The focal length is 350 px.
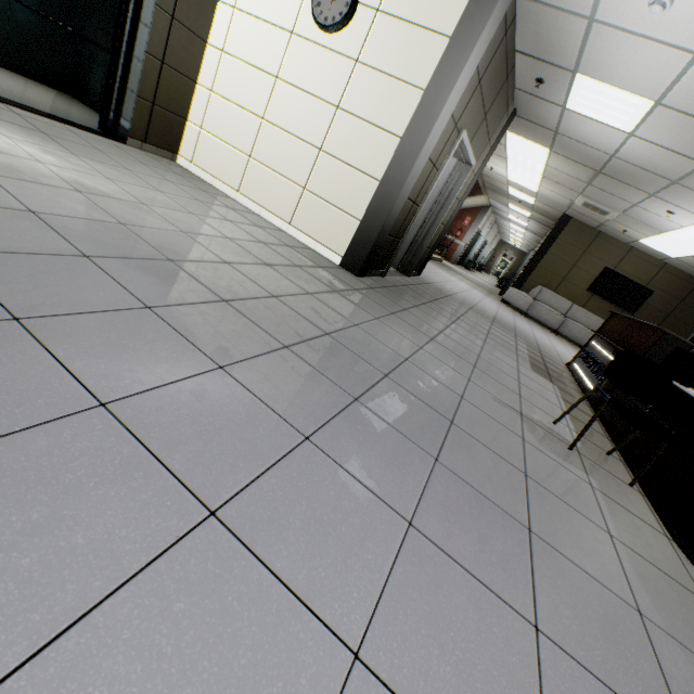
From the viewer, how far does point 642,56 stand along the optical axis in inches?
138

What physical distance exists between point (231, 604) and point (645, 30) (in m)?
5.21

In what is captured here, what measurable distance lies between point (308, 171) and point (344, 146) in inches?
22.1

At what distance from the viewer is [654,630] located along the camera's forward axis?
4.62 feet

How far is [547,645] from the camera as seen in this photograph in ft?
3.63

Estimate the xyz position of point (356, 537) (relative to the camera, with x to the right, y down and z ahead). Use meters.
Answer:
(0.03, 0.61, 1.12)

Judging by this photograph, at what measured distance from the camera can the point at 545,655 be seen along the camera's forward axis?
42.3 inches

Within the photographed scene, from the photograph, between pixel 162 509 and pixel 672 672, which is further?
pixel 672 672

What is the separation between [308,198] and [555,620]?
4.62m

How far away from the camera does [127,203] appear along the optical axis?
2760mm

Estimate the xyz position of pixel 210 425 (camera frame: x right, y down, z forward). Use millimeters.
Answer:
(-480, 277, 1225)

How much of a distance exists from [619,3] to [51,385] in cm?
501

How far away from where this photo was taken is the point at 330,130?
14.1 feet

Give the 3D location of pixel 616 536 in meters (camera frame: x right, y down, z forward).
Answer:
(1.49, 1.05, 1.92)

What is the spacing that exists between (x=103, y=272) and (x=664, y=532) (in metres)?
3.68

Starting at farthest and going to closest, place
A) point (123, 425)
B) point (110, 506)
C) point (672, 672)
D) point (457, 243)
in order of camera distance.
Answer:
point (457, 243), point (672, 672), point (123, 425), point (110, 506)

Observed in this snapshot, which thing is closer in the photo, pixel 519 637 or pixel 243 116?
pixel 519 637

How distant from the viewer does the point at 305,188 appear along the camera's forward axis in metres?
4.57

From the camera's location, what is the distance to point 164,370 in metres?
1.35

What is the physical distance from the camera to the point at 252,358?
1.71 meters

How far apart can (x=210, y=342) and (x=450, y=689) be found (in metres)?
1.50

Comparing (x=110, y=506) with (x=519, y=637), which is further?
(x=519, y=637)

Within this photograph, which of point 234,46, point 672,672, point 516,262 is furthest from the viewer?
point 516,262
